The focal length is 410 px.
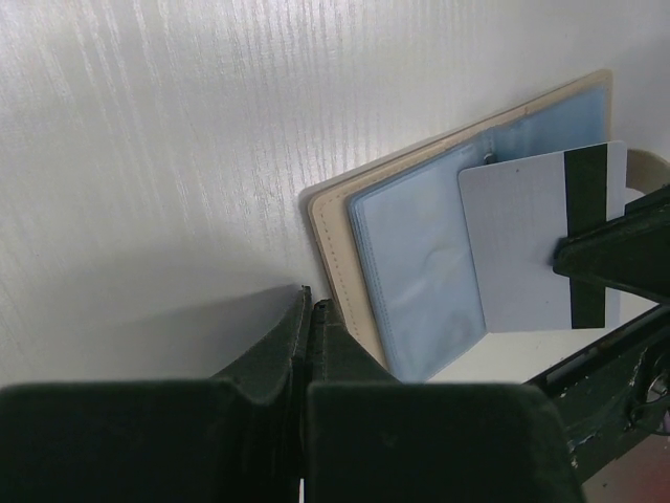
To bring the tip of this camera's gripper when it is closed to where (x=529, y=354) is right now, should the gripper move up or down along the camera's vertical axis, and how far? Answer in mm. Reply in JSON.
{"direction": "down", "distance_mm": 39}

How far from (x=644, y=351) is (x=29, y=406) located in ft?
1.30

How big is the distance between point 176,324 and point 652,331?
0.35m

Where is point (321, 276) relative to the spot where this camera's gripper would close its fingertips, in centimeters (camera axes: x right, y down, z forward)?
(0.0, -1.2, 0.3)

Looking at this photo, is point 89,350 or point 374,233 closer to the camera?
point 89,350

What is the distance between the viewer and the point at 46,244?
0.355ft

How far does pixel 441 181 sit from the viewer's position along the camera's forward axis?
6.24 inches

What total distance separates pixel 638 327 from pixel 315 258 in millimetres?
289

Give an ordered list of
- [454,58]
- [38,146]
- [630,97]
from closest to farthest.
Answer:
[38,146], [454,58], [630,97]

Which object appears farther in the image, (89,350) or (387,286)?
(387,286)

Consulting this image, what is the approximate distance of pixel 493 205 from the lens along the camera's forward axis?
16.1cm

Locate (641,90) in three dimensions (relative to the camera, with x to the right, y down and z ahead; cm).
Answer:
(15.2, -8.3, 20.4)

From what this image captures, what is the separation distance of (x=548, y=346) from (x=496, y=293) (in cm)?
9.3

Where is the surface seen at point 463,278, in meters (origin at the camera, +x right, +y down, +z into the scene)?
(0.055, 0.009, 0.179)

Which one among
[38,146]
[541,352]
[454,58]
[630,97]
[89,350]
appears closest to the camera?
[38,146]

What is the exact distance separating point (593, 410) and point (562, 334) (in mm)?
108

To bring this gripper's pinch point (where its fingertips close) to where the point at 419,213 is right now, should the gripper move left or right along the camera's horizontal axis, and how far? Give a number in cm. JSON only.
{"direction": "right", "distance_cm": 3.8}

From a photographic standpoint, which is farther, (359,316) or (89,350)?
(359,316)

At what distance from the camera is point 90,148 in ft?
0.35

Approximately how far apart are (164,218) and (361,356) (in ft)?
0.23

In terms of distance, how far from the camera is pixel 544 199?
15.2cm

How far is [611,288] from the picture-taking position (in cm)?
15.9

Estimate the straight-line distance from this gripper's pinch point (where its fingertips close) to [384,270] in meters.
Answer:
0.03

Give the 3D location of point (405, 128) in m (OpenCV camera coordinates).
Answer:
(0.024, -0.046, 0.148)

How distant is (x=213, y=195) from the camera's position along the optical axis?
0.12 meters

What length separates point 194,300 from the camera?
13.2 centimetres

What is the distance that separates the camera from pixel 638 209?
0.14 m
